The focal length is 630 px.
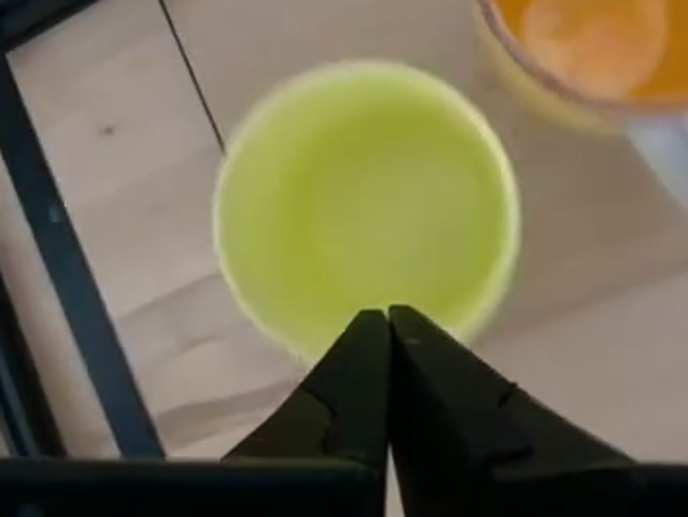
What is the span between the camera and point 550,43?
0.234 meters

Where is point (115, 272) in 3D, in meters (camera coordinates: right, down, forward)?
(-0.118, 0.007, 0.321)

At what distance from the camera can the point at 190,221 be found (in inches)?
12.37

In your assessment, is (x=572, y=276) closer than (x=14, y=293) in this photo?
Yes

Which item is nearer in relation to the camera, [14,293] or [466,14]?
[466,14]

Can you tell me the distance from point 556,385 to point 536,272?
51 mm

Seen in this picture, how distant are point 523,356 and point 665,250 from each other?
7.5cm

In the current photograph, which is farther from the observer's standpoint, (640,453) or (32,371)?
(32,371)

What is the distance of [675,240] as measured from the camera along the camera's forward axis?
273 mm

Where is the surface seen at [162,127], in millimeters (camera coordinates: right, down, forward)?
(-92, -66, 315)

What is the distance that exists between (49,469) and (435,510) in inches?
1.90

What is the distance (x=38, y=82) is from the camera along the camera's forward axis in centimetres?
32.8

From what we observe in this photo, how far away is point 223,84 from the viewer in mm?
277

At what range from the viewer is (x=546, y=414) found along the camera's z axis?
0.072 meters

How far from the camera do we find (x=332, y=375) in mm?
80

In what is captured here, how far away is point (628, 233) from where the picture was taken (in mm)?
276

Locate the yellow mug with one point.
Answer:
(367, 199)
